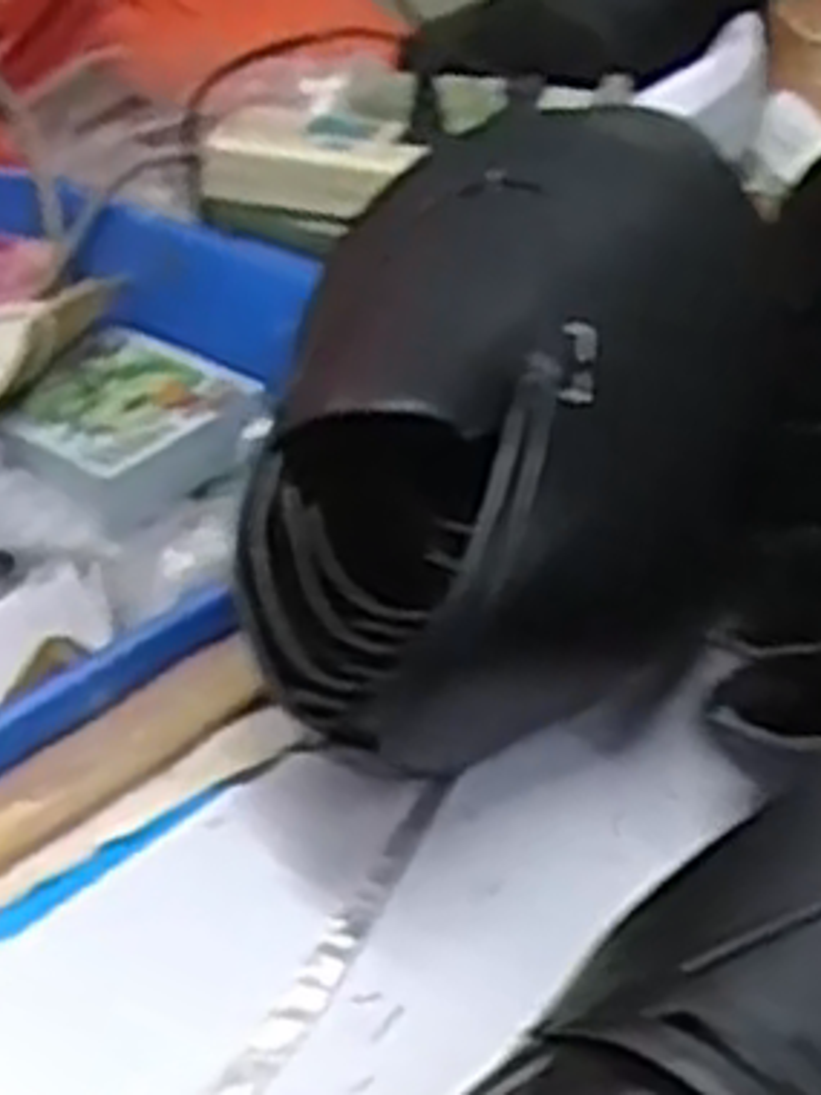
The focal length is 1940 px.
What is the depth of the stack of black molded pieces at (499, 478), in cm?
63.2
